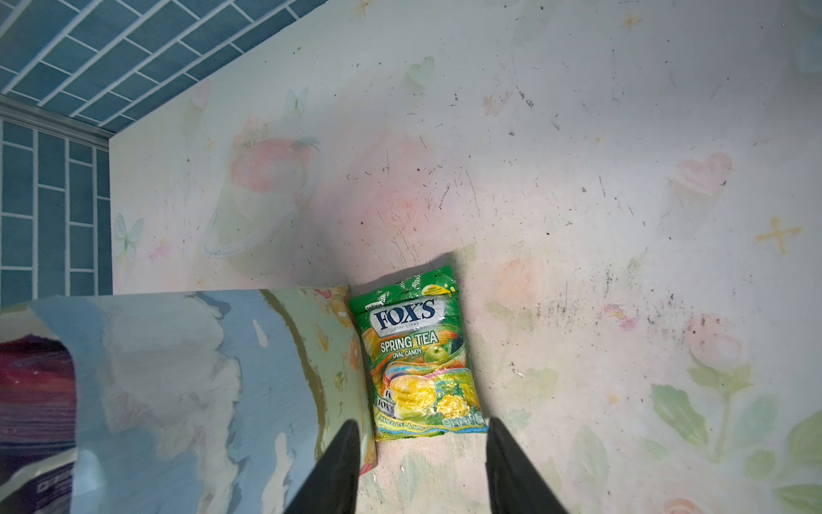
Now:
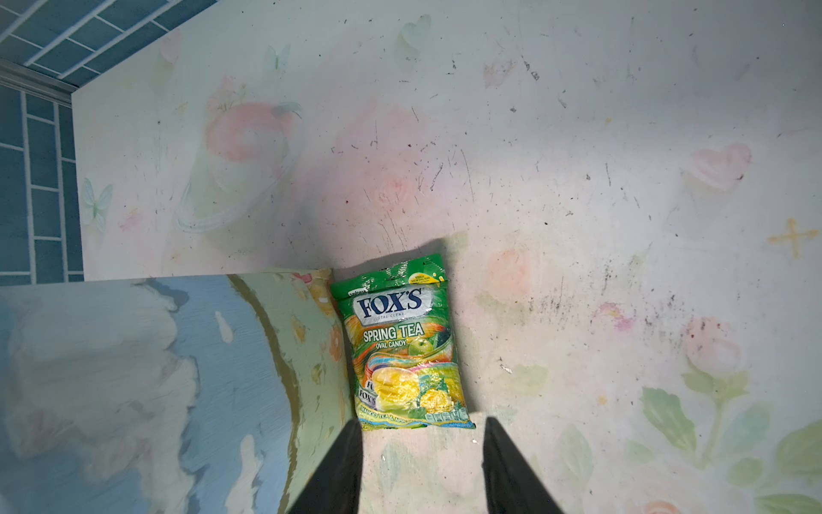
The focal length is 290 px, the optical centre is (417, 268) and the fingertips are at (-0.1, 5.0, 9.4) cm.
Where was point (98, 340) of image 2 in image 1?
[165, 339]
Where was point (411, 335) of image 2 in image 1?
[426, 343]
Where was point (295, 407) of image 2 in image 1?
[320, 411]
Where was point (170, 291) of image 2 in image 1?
[215, 302]
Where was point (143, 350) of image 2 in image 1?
[198, 349]
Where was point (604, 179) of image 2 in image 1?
[598, 190]
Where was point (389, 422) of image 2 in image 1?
[407, 430]
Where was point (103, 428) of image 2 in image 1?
[169, 414]
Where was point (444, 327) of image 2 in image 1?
[457, 334]
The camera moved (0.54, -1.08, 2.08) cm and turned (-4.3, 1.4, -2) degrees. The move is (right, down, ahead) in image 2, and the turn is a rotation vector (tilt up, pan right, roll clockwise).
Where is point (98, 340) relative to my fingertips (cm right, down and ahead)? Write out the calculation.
In image 1: (165, 339)
Lens distortion: small
Without the rotation = (165, 339) rotated by (4.3, -1.4, 2) degrees = (154, 309)
Shift in x = 154 - 98 = 56 px
Pixels from centre = 154 - 417 = -263 px
Depth = (focal length · move right - pixels from centre · move ahead) / shift = (290 · 0.54 - (-263) · 2.08) / 56 = (156.6 - (-547.04)) / 56 = 703.64 / 56 = 12.6 cm
Right of the camera ≈ -14.0 cm
Down from the camera ≈ 2.9 cm
From the fingertips = (right, down, depth) - fingertips = (-14.0, 2.9, 12.6) - (-0.1, 5.0, 9.4) = (-13.9, -2.1, 3.2) cm
Between the fingers? no
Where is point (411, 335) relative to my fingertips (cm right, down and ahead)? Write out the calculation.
In image 1: (426, 343)
Lens distortion: small
Without the rotation = (426, 343) rotated by (4.3, -1.4, 2) degrees = (417, 320)
Shift in y = 320 - 335 = -15 px
Pixels from centre = 320 - 268 = 52 px
Depth = (focal length · move down - pixels from centre · move ahead) / shift = (290 · (-1.08) - 52 · 2.08) / (-15) = (-313.2 - 108.16) / (-15) = -421.36 / (-15) = 28.1 cm
Right of the camera ≈ -0.6 cm
Down from the camera ≈ 6.0 cm
From the fingertips = (right, down, depth) - fingertips = (-0.6, 6.0, 28.1) - (-0.1, 5.0, 9.4) = (-0.5, 1.0, 18.7) cm
Between the fingers? no
